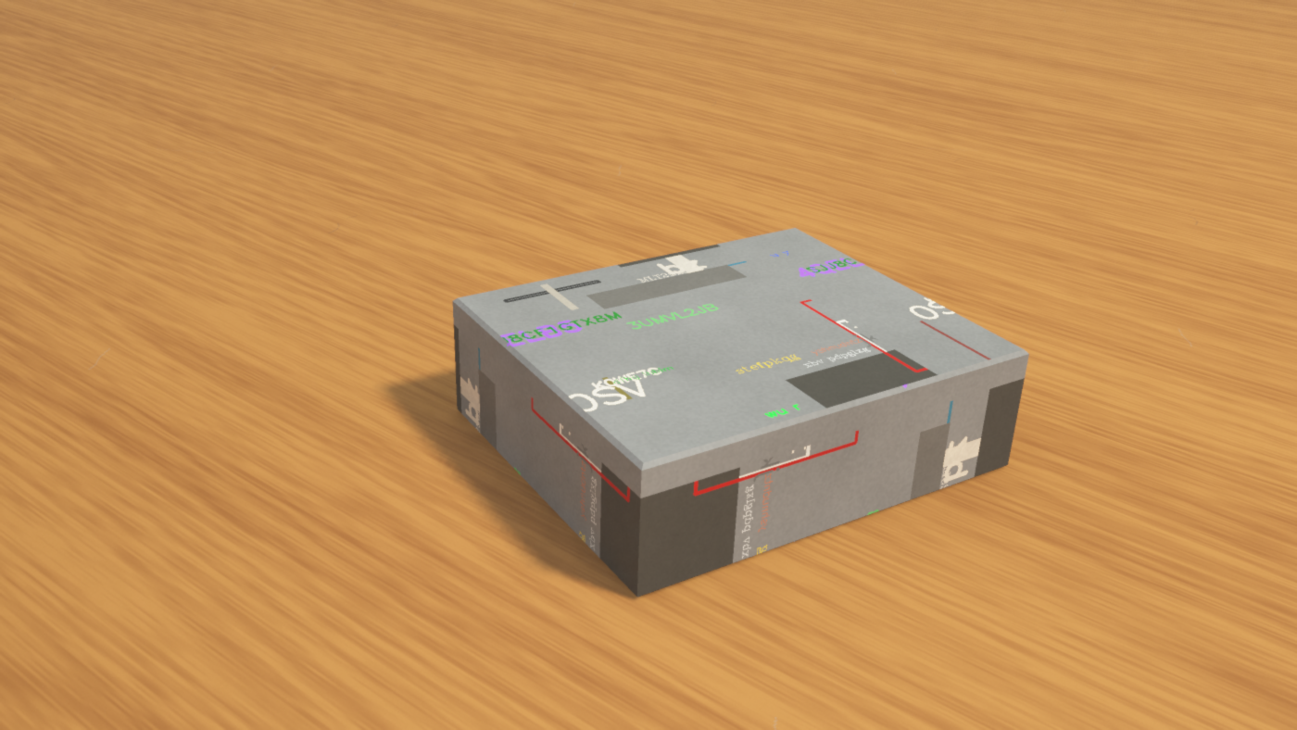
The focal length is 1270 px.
Is the surface at (904, 458) less than 50 cm from the camera? Yes or no? yes
is the box seen at (730, 398) further away than 40 cm from cam
Yes or no? no
does the surface at (297, 65) sit closer to the lens than the surface at (872, 325) does
Yes or no? no
Which is closest to the camera between the surface at (644, 251) and the surface at (1192, 434)? the surface at (1192, 434)
